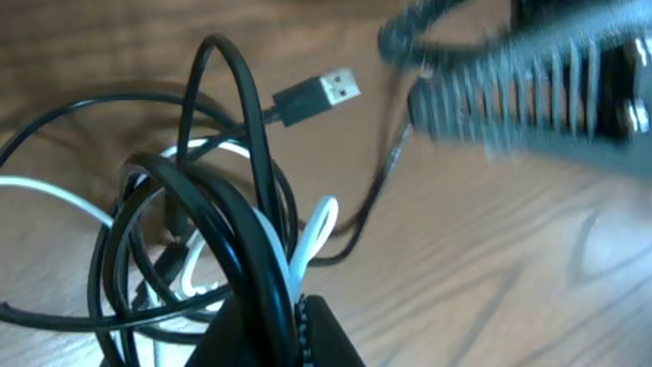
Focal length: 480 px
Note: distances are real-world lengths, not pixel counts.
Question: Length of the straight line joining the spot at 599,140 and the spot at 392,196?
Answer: 15.4 cm

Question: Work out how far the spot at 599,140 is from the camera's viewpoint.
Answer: 15.0 cm

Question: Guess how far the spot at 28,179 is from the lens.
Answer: 19.8 cm

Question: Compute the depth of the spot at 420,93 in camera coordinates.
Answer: 15.1 cm

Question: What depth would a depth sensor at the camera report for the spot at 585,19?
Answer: 12.9 cm

